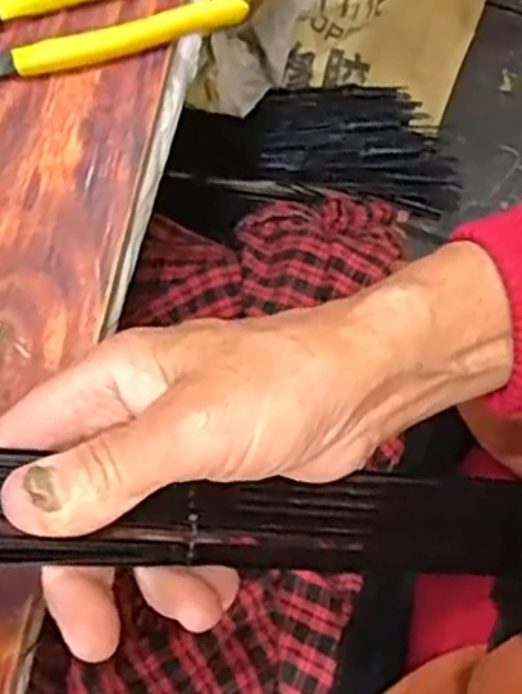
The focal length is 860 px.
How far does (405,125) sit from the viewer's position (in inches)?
45.66

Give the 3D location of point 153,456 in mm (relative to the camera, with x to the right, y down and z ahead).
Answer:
(-31, 31, 250)

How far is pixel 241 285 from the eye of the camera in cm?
57.4

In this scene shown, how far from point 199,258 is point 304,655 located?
0.901 feet

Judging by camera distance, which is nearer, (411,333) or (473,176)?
(411,333)

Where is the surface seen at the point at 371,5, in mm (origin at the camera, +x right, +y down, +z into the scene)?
(151, -466, 1143)

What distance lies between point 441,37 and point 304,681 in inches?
38.47

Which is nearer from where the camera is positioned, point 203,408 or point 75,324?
point 203,408

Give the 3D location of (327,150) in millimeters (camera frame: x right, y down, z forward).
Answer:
(90, -266, 1143)

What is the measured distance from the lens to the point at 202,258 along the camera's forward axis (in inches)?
23.88

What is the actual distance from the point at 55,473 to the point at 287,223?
38.3 centimetres

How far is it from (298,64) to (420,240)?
0.29m

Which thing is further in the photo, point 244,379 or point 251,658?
point 251,658

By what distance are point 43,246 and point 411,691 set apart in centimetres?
26.3

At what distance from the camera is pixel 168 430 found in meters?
0.25

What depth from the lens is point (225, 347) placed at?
0.26 m

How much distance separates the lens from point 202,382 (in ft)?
0.83

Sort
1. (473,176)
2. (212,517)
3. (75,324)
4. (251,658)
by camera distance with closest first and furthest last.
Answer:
(212,517) < (75,324) < (251,658) < (473,176)

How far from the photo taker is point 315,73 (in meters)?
1.18

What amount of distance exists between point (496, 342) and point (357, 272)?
0.846 ft

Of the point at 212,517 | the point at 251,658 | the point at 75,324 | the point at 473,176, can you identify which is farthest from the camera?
the point at 473,176

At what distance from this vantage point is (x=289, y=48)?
3.808 ft

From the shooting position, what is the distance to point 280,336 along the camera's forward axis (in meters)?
0.26
